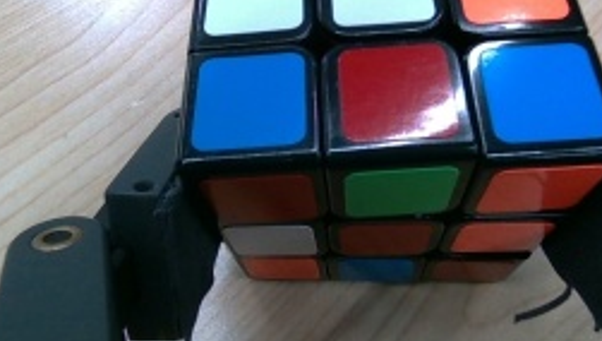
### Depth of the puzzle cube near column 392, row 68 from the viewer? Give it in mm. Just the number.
68

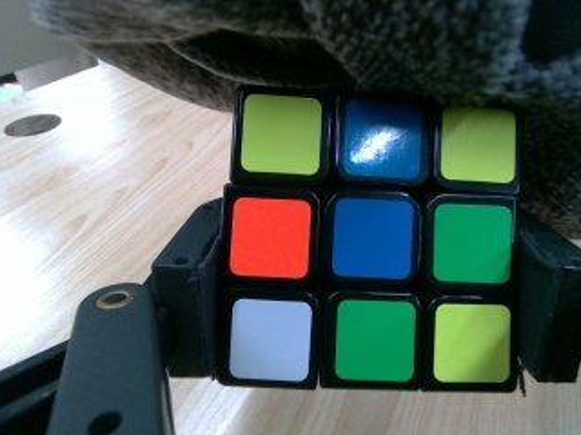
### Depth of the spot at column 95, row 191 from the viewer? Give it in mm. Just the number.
306

